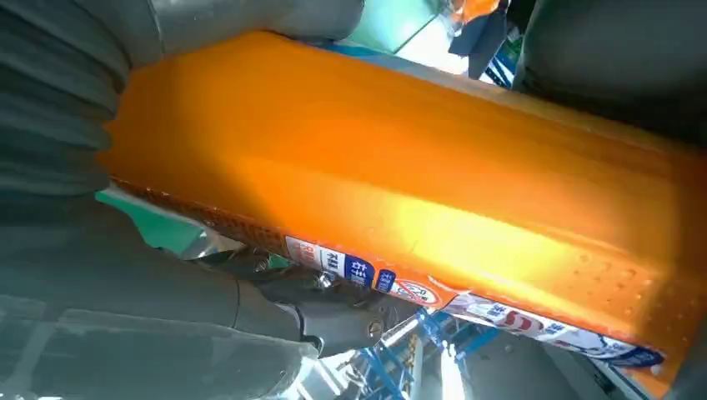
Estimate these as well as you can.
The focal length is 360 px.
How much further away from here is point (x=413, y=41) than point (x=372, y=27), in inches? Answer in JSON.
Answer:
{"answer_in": 6.6}
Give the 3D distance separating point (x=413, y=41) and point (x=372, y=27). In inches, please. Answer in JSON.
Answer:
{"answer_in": 7.9}
